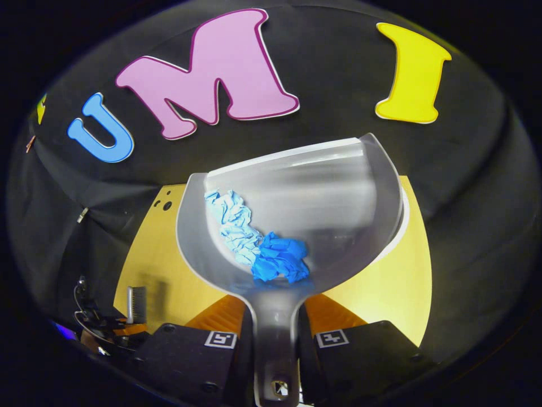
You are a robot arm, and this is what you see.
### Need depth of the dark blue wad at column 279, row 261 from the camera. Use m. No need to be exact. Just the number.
0.15

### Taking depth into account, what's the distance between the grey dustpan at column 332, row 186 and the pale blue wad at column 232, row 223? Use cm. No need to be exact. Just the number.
11

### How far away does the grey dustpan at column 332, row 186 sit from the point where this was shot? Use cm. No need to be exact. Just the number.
17

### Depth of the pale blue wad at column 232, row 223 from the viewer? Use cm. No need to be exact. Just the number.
19

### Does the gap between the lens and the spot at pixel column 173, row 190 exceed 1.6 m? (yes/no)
No.

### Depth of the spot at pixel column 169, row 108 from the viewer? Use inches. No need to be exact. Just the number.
13

